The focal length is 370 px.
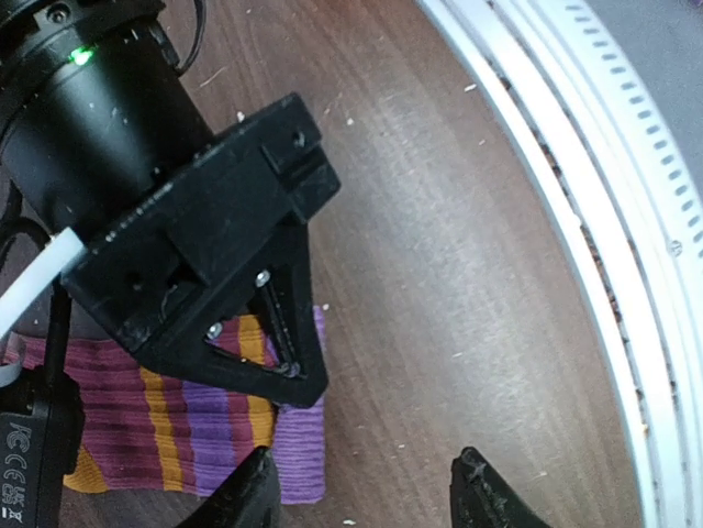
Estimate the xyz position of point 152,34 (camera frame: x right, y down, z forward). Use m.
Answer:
(-0.054, -0.062, 0.071)

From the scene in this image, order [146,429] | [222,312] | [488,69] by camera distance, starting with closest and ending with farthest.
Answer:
1. [222,312]
2. [146,429]
3. [488,69]

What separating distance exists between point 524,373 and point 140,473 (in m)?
0.195

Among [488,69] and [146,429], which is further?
[488,69]

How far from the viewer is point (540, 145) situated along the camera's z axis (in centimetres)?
17.4

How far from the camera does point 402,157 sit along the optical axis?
17.0 centimetres

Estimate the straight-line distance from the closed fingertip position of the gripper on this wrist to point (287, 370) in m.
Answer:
0.055

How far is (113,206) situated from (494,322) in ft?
0.513

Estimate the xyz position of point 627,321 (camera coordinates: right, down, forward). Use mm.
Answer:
(147, 26, 167)

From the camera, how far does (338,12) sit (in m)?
0.176

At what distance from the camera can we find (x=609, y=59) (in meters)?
0.180

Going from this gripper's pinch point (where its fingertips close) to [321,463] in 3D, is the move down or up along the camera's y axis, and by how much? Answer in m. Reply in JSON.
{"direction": "down", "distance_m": 0.029}

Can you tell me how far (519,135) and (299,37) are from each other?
0.427 feet

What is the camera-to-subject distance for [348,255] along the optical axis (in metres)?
0.164

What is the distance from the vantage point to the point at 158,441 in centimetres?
14.7

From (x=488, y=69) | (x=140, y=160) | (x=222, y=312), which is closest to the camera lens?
(x=140, y=160)

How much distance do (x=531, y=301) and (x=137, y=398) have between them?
0.641ft

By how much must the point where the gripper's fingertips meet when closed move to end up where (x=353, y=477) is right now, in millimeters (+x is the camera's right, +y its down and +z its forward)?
(-5, 41, 62)

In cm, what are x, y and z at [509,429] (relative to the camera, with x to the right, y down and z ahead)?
(7.2, 7.5, 16.1)

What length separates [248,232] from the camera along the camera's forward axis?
0.080m

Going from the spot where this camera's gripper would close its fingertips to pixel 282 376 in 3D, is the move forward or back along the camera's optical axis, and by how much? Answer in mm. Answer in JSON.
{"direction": "forward", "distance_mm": 34}

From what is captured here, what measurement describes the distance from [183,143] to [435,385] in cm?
13.9

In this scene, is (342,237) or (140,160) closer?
(140,160)

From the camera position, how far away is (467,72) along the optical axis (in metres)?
0.176

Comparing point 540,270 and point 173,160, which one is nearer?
point 173,160

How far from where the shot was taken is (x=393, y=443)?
0.158 metres

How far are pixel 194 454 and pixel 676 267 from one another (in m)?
0.284
